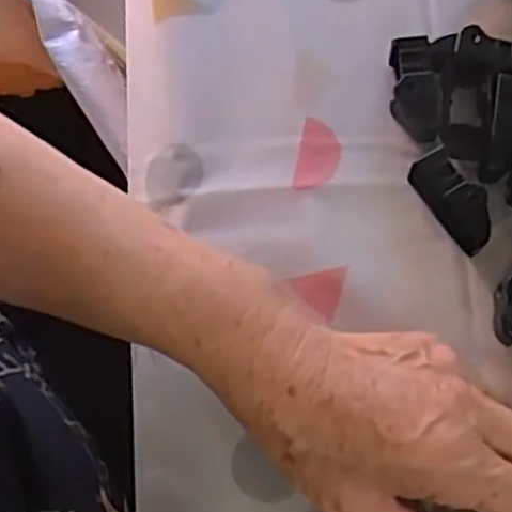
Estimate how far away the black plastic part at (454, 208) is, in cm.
35.7
